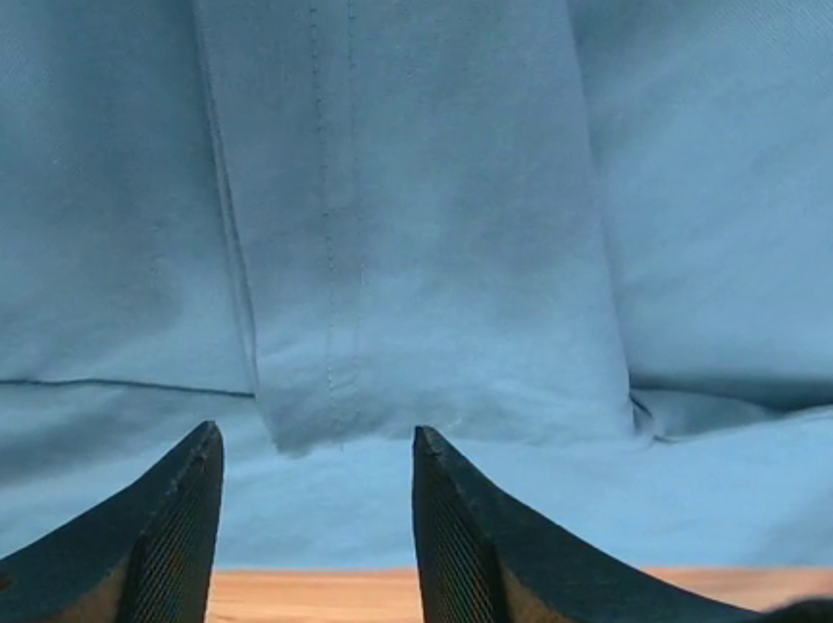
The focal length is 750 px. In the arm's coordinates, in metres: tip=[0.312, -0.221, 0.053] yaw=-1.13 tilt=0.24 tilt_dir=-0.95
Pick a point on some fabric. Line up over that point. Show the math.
Fabric: at (318, 160)
Going straight down, the gripper lands at: (276, 304)
Offset right in the image ≈ 0.011 m
Offset up in the image ≈ 0.037 m
Image right, in the arm's axes = (cos(yaw), sin(yaw)) = (cos(-1.13), sin(-1.13)) = (0.427, -0.904)
Image up, in the arm's axes = (-sin(yaw), cos(yaw)) = (0.904, 0.427)
Move = offset right × image right + offset up × image up = 0.011 × (0.427, -0.904) + 0.037 × (0.904, 0.427) = (0.038, 0.006) m
Target = tip + move = (0.312, -0.221) + (0.038, 0.006) = (0.350, -0.215) m
Length of the move = √(0.038² + 0.006²) = 0.038 m
Lined up before the move (within 0.02 m)? 0.038 ≥ 0.02, so no
